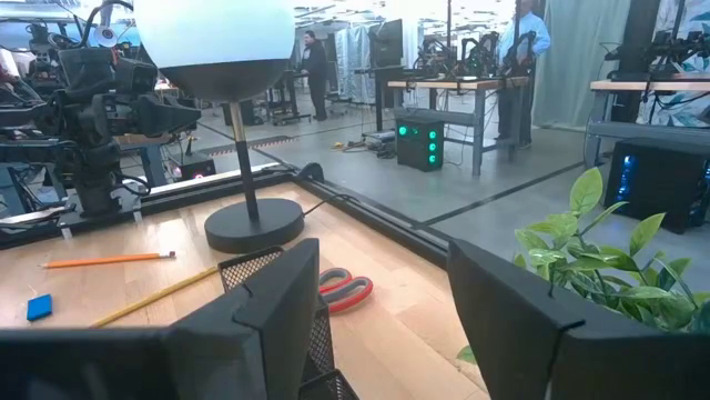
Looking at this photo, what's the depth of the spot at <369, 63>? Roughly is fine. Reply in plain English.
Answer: The depth at the spot at <369, 63> is 12 ft.
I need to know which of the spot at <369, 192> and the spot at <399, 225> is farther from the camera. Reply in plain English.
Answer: Of the spot at <369, 192> and the spot at <399, 225>, the one sitting further away is the spot at <369, 192>.
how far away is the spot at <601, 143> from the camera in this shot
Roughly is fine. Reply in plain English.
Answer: The photo places the spot at <601, 143> at a depth of 10 ft.
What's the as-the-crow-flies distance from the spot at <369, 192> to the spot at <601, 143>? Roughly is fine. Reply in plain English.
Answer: The distance from the spot at <369, 192> to the spot at <601, 143> is 6 ft.
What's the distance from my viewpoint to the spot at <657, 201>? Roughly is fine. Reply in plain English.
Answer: Seen from the camera, the spot at <657, 201> lies at a depth of 7 ft.
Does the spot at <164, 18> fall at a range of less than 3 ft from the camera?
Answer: Yes.
